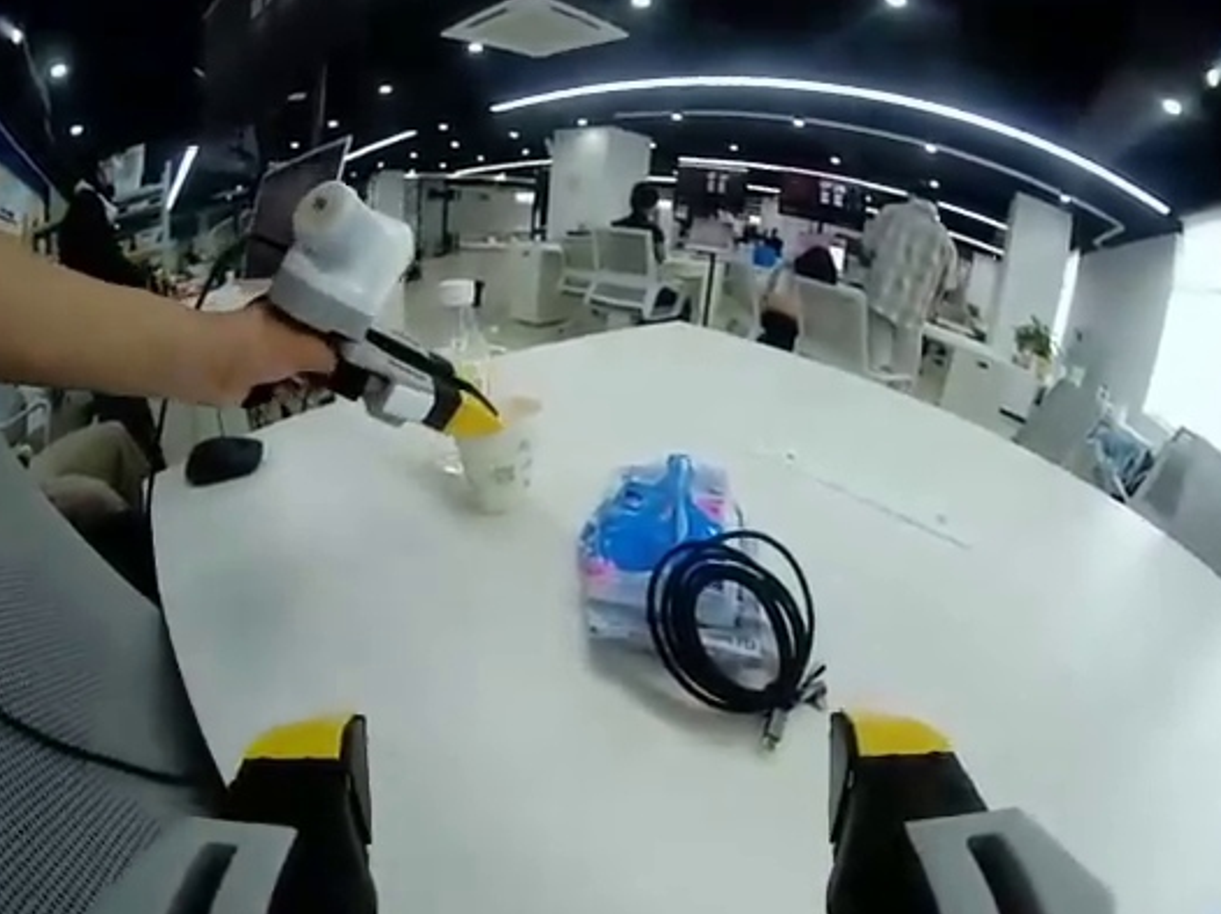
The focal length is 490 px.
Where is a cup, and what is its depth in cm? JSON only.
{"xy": [497, 460], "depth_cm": 38.6}
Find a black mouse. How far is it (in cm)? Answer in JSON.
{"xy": [219, 460], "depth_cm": 40.5}
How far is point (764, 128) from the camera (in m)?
4.295
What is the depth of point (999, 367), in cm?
211.2
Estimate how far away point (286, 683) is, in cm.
23.7
